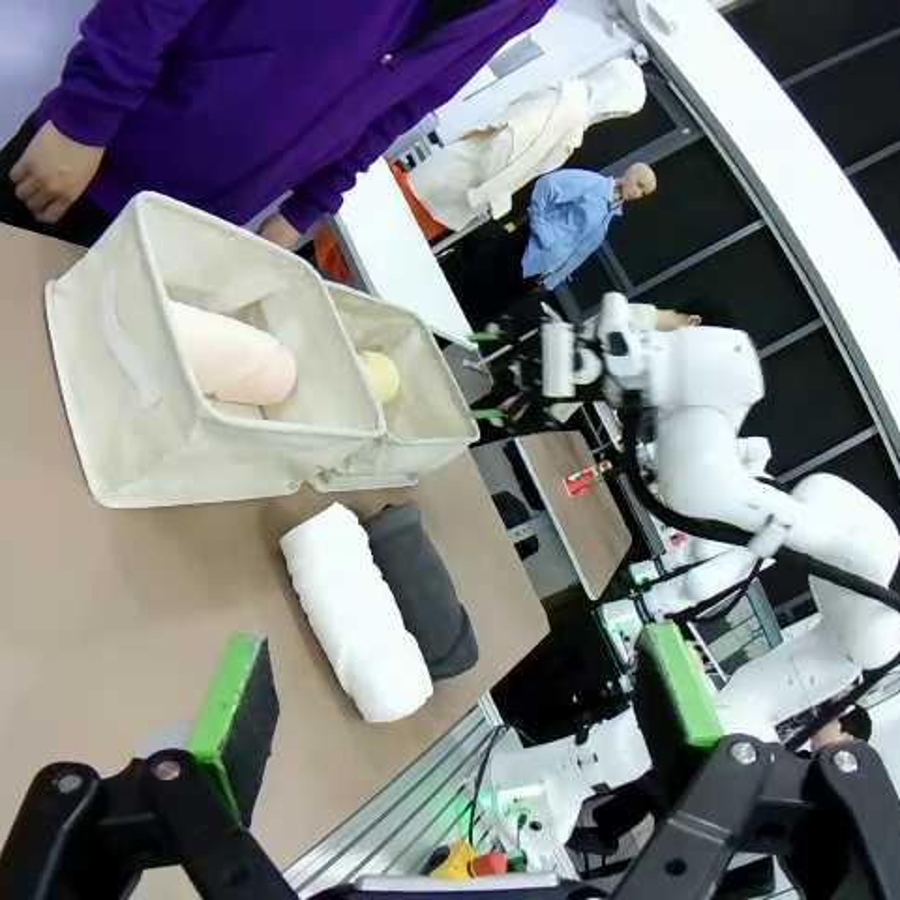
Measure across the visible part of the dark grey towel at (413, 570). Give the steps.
True size ≈ 19.9 cm
Opposite edges: (386, 511), (459, 671)
Apparent size = √((459 - 386)² + (671 - 511)²) = 176 px
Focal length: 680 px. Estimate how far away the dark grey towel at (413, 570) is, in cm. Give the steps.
Distance = focal length × true size / apparent size = 680 × 19.9 / 176 = 76.9 cm
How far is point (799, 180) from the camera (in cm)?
370.0
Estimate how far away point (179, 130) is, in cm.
62.9
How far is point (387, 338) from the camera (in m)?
1.002
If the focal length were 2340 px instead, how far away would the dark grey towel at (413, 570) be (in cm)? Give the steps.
Distance = focal length × true size / apparent size = 2340 × 19.9 / 176 = 264.6 cm
